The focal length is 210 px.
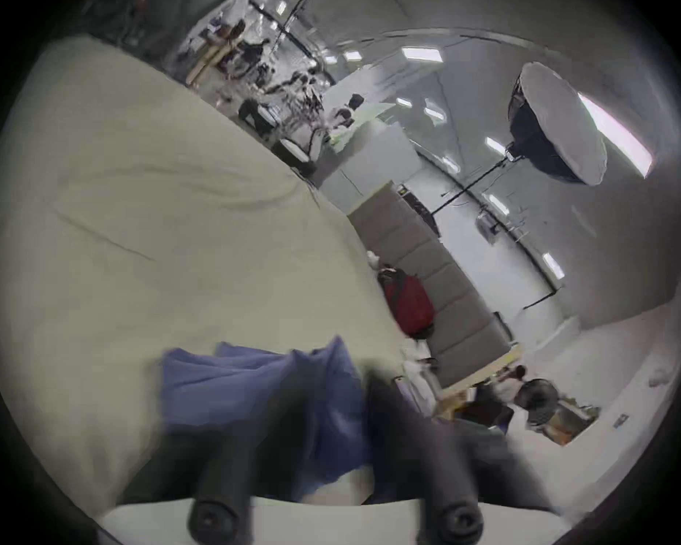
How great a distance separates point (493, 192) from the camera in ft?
17.422

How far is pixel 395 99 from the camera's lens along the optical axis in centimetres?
524.2

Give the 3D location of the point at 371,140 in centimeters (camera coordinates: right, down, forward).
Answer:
(47.6, -203.3, 277.0)

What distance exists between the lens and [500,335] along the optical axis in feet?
2.197

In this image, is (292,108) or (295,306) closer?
(295,306)

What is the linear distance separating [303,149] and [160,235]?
3.255 m

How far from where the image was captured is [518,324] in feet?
13.276

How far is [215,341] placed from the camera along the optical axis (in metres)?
0.192

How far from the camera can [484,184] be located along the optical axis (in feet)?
17.892

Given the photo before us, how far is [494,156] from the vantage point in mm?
4699

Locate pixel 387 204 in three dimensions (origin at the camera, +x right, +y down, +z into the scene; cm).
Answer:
(27.9, -40.2, 116.0)

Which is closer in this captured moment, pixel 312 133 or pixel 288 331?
pixel 288 331

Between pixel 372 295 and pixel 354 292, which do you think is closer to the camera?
pixel 354 292

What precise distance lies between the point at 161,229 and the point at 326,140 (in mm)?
3122

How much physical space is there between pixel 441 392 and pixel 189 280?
0.908 metres

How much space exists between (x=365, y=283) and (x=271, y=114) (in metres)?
3.573

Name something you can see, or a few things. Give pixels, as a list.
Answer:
- shirt [221, 389]

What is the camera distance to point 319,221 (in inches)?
30.34
